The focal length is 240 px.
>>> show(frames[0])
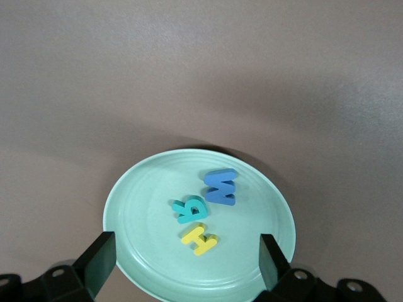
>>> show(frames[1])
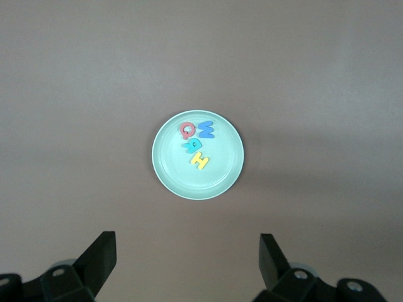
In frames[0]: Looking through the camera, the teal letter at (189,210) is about 10 inches away.
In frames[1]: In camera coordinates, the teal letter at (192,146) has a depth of 21 inches.
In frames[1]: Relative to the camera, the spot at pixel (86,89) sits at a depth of 21 inches.
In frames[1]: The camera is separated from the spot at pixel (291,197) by 23 inches.
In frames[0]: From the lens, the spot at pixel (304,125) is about 9 inches away.
